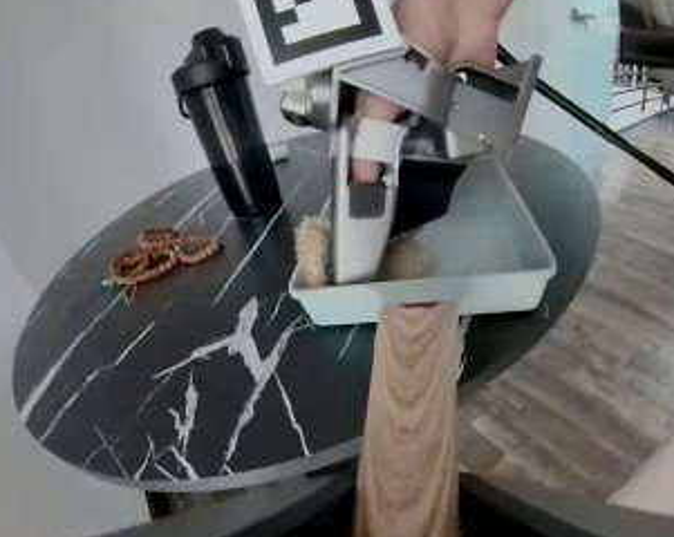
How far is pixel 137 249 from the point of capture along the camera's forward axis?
15.81 inches

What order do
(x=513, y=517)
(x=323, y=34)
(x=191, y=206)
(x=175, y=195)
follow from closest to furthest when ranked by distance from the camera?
(x=513, y=517), (x=323, y=34), (x=191, y=206), (x=175, y=195)

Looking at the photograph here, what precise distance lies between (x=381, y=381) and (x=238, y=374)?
0.130 m

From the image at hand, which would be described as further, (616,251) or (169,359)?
(616,251)

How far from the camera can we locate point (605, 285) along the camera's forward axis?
1.076 m

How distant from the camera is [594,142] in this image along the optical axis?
1.870 meters

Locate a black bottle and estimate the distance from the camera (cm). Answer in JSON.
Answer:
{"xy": [220, 121], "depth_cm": 36.8}

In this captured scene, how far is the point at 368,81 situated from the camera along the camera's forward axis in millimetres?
145

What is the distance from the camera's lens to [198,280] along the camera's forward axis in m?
0.329

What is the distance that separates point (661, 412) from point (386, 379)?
1080mm

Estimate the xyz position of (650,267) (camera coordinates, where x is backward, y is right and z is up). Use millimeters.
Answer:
(-1079, 1330, 45)

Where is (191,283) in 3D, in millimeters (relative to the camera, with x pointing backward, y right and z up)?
(-328, -143, -12)

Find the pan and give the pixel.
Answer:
[473,269]

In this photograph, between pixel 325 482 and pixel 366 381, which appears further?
pixel 366 381

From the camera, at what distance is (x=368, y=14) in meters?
0.136

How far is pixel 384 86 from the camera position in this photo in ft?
0.476

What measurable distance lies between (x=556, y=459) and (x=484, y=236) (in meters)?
0.769

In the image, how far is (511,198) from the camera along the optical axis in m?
0.249

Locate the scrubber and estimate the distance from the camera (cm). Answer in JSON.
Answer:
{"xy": [316, 256], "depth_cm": 21.7}

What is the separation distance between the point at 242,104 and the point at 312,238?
0.240 meters
